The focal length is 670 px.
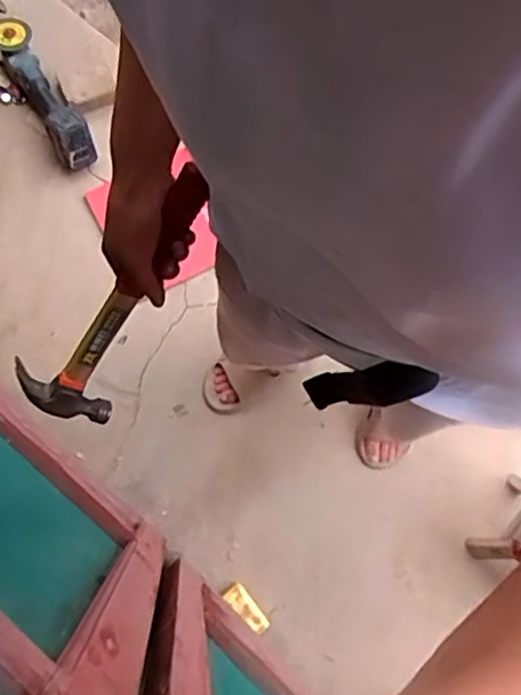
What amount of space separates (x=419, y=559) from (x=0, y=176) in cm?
127.4

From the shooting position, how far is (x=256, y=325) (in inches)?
27.14

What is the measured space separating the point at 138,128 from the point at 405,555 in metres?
1.14

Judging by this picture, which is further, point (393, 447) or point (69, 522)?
point (393, 447)

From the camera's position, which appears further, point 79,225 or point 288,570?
point 79,225

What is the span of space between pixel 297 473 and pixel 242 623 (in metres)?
0.31

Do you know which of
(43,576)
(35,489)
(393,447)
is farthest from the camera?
(393,447)

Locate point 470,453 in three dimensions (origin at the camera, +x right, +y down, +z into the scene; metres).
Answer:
(0.445, 0.224, 1.476)

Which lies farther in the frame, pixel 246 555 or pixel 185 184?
pixel 246 555

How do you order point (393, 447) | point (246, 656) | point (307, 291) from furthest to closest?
point (393, 447), point (246, 656), point (307, 291)

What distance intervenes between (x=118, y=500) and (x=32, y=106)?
92.0 centimetres

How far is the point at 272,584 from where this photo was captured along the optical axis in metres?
1.36

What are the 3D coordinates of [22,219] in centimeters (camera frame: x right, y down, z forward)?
(-55.5, -29.7, 150.3)

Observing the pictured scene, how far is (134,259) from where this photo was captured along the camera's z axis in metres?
0.55

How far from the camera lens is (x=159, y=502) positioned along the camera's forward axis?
1396 millimetres

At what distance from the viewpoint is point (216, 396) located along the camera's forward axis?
4.648ft

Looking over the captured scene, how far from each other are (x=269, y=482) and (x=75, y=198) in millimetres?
793

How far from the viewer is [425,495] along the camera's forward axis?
4.738ft

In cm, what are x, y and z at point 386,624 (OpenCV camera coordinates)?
(24.1, 53.4, 135.1)

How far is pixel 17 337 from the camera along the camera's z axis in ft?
4.65

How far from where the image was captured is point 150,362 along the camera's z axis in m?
1.43

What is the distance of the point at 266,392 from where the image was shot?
144.1 cm

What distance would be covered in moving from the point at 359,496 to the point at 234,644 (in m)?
0.38
